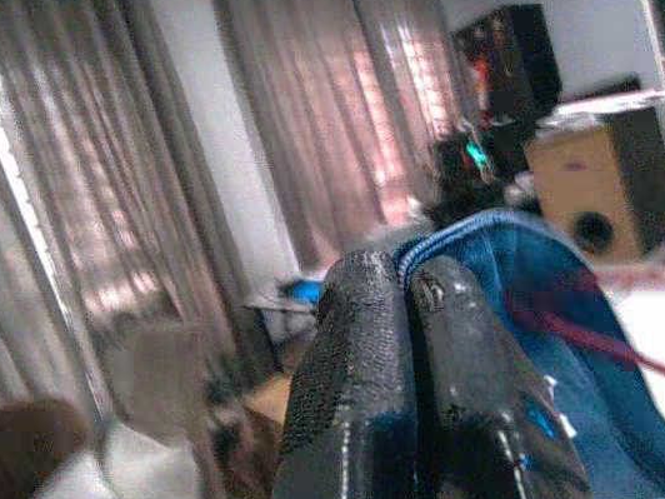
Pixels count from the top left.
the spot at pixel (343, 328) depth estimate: 6.8 centimeters
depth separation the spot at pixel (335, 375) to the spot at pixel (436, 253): 4.8 centimeters
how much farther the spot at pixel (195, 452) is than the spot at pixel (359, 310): 107.0 centimeters
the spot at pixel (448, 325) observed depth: 7.0 centimeters
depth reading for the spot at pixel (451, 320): 7.1 centimeters
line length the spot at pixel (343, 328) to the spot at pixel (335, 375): 0.8 centimeters
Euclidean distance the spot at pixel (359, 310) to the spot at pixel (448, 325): 1.3 centimeters
